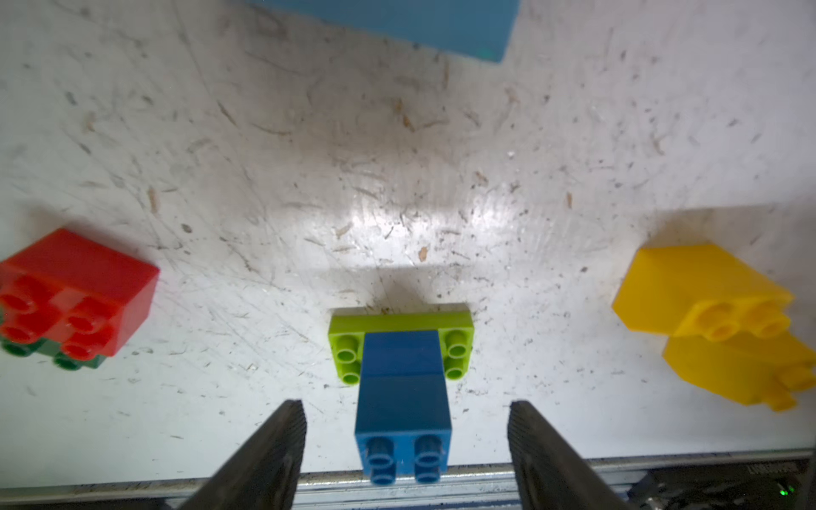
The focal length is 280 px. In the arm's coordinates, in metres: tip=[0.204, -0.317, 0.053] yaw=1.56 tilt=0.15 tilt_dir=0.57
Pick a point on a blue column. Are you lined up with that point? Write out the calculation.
Blue column: pixel (403, 388)
Spot straight below the gripper: (406, 415)
Offset right in the image ≈ 0.000 m
Offset up in the image ≈ 0.003 m
Image right, in the arm's axes = (cos(yaw), sin(yaw)) = (cos(1.56), sin(1.56)) = (0.011, 1.000)
Image up, in the arm's axes = (-sin(yaw), cos(yaw)) = (-1.000, 0.011)
Move = offset right × image right + offset up × image up = 0.000 × (0.011, 1.000) + 0.003 × (-1.000, 0.011) = (-0.003, 0.000) m
New position = tip + move = (0.204, -0.317) + (-0.003, 0.000) = (0.201, -0.317) m
Distance to move = √((-0.003)² + 0.000²) = 0.003 m
Lined up (within 0.02 m)? 0.003 < 0.02, so yes
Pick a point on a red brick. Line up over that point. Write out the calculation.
Red brick: pixel (79, 282)
Spot straight below the gripper: (406, 415)
Offset right in the image ≈ -0.103 m
Offset up in the image ≈ 0.038 m
Image right, in the arm's axes = (cos(yaw), sin(yaw)) = (cos(1.56), sin(1.56)) = (0.011, 1.000)
Image up, in the arm's axes = (-sin(yaw), cos(yaw)) = (-1.000, 0.011)
Move = offset right × image right + offset up × image up = -0.103 × (0.011, 1.000) + 0.038 × (-1.000, 0.011) = (-0.039, -0.103) m
New position = tip + move = (0.204, -0.317) + (-0.039, -0.103) = (0.165, -0.420) m
Distance to move = √((-0.039)² + (-0.103)²) = 0.110 m
Lined up already (within 0.02 m)? 0.110 ≥ 0.02, so no
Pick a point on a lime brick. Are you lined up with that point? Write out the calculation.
Lime brick: pixel (457, 349)
Spot straight below the gripper: (406, 415)
Offset right in the image ≈ 0.025 m
Offset up in the image ≈ -0.008 m (measured in the arm's xy plane; from this camera angle, the point appears above the landing spot)
Image right, in the arm's axes = (cos(yaw), sin(yaw)) = (cos(1.56), sin(1.56)) = (0.011, 1.000)
Image up, in the arm's axes = (-sin(yaw), cos(yaw)) = (-1.000, 0.011)
Move = offset right × image right + offset up × image up = 0.025 × (0.011, 1.000) + (-0.008) × (-1.000, 0.011) = (0.008, 0.025) m
New position = tip + move = (0.204, -0.317) + (0.008, 0.025) = (0.212, -0.292) m
Distance to move = √(0.008² + 0.025²) = 0.026 m
Lined up (within 0.02 m)? 0.026 ≥ 0.02, so no
